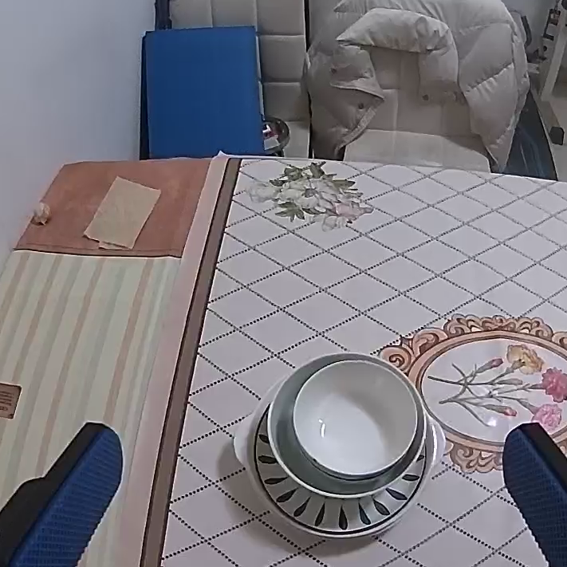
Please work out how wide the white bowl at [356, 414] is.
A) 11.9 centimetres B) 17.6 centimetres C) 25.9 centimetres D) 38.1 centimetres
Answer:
A
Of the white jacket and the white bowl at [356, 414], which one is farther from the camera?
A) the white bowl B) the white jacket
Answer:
B
